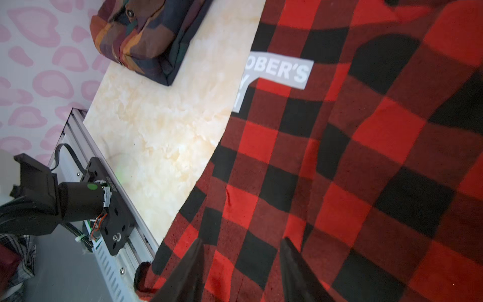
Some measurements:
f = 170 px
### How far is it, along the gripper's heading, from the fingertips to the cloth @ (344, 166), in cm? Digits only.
5.9

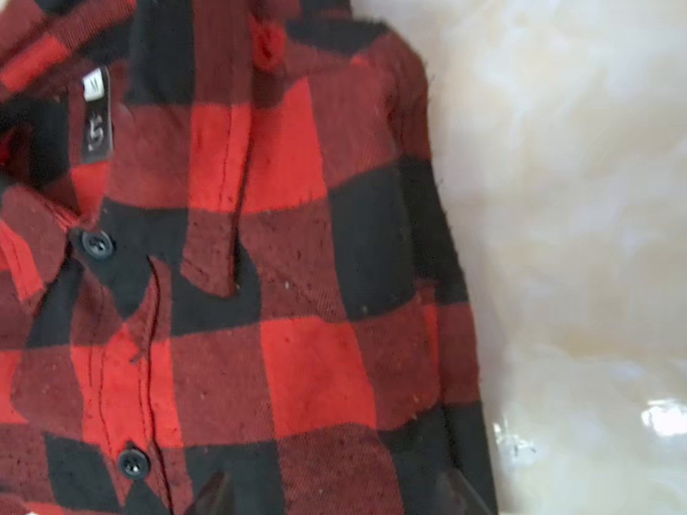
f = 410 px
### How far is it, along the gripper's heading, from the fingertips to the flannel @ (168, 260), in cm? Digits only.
7.8

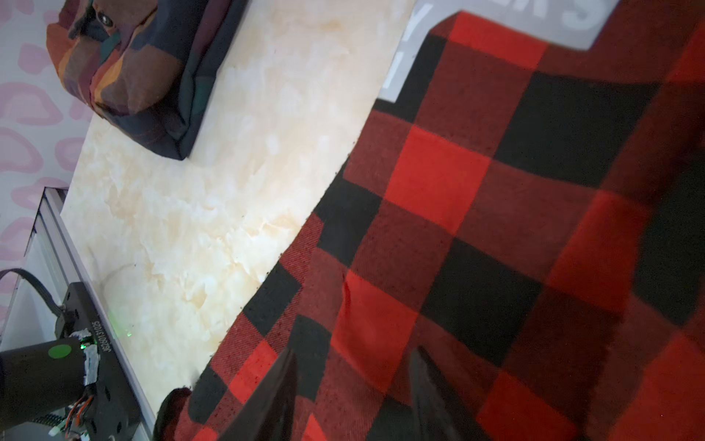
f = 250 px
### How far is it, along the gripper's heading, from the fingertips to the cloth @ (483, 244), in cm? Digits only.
2.7

